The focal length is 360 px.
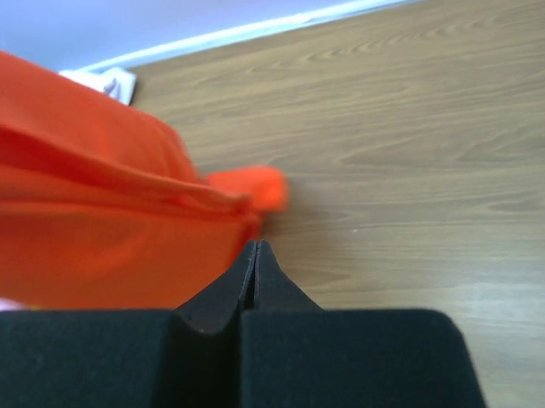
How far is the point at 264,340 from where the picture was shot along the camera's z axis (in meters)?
0.032

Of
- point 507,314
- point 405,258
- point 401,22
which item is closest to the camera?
point 507,314

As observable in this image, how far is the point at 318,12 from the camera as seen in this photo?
551mm

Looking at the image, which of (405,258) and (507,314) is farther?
(405,258)

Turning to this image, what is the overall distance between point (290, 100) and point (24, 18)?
0.529 metres

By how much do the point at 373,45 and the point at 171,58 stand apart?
359 millimetres

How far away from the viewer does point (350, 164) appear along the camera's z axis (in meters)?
0.450

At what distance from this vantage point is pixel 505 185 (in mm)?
377

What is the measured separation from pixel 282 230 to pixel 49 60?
0.661m

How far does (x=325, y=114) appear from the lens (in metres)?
0.487

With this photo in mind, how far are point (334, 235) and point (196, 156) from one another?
0.816 feet

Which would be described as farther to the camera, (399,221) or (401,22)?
(401,22)

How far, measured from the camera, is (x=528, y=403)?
12.39 inches

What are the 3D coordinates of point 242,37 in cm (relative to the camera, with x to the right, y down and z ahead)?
(-5.0, -27.7, 59.5)

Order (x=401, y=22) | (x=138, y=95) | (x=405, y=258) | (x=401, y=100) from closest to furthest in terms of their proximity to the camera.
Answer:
1. (x=405, y=258)
2. (x=401, y=100)
3. (x=401, y=22)
4. (x=138, y=95)

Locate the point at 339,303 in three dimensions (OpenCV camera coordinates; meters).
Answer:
(0.074, 0.111, 0.402)

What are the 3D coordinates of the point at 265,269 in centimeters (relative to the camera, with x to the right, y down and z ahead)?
(-0.2, 2.0, 11.0)

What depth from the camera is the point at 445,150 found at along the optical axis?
1.353 feet

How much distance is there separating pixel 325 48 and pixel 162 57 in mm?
314

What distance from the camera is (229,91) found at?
56.6 cm

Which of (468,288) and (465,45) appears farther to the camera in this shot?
(465,45)

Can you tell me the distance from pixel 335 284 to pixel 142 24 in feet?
1.811

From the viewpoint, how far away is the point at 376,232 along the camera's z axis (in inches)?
16.22
